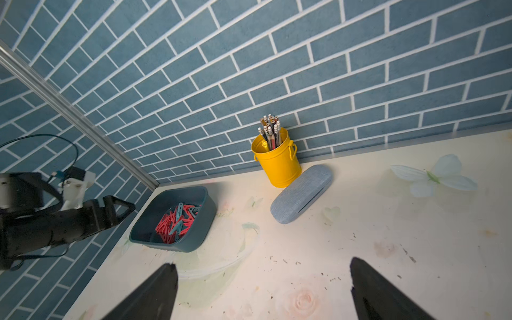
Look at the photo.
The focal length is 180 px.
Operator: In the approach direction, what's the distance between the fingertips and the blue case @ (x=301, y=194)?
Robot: It's 10.4 in.
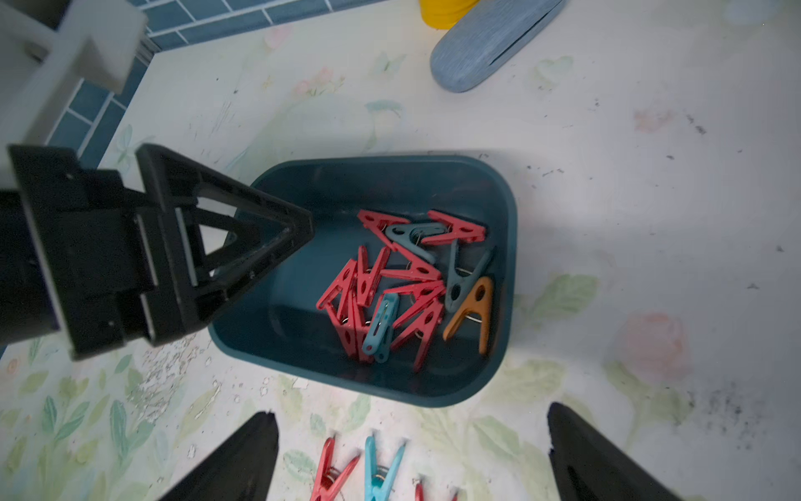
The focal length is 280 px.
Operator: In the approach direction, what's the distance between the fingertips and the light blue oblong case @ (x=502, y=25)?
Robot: It's 11.4 in.
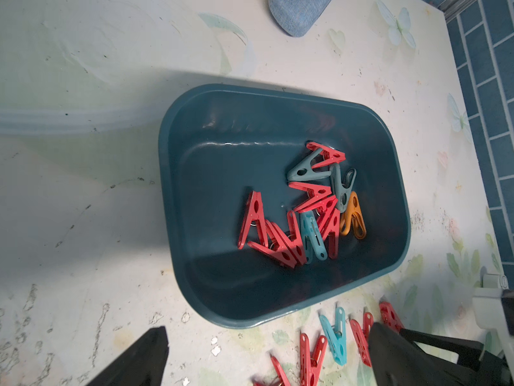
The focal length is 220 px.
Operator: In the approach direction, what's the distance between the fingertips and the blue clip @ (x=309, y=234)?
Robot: It's 5.3 in.
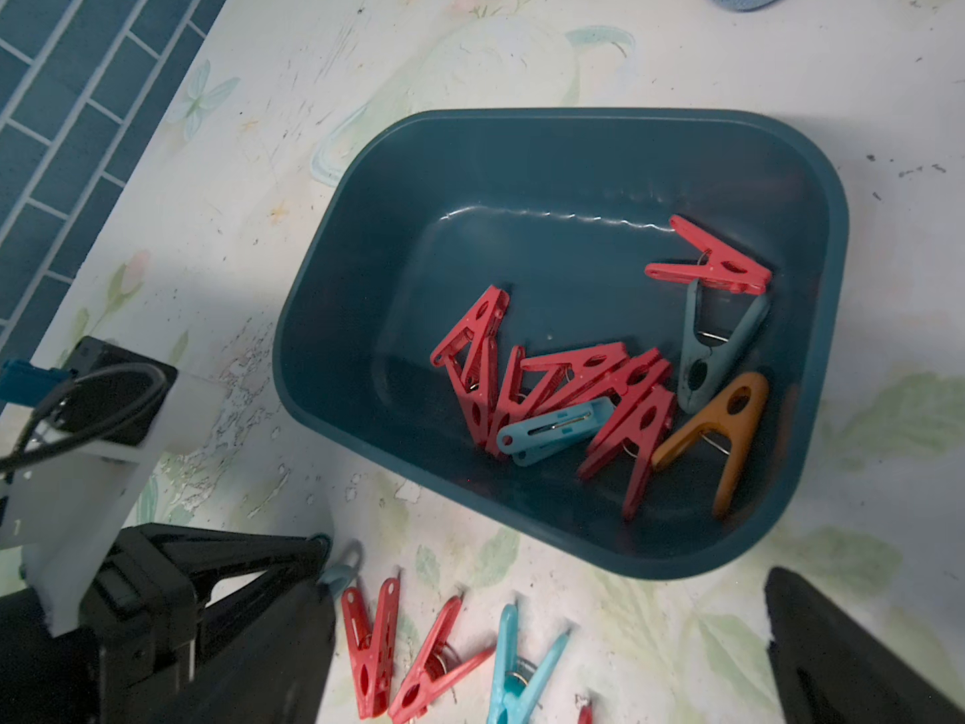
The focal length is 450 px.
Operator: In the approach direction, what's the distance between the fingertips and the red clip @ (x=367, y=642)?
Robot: It's 3.1 in.
